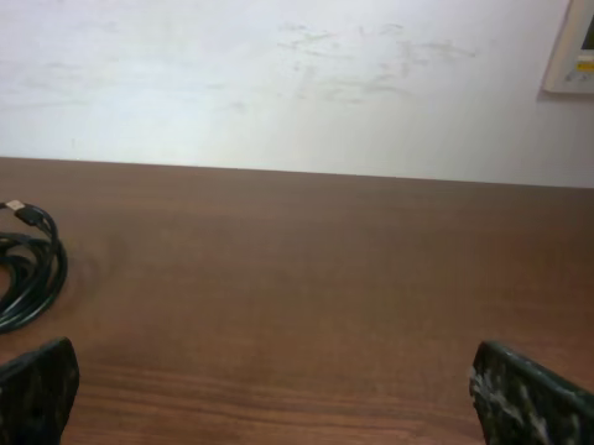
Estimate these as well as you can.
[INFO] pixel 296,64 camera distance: 0.561 m
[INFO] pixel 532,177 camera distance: 0.639 m
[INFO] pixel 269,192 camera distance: 0.570 m
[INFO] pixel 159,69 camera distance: 0.563 m
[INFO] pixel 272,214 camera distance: 0.518 m
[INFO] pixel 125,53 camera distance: 0.551 m
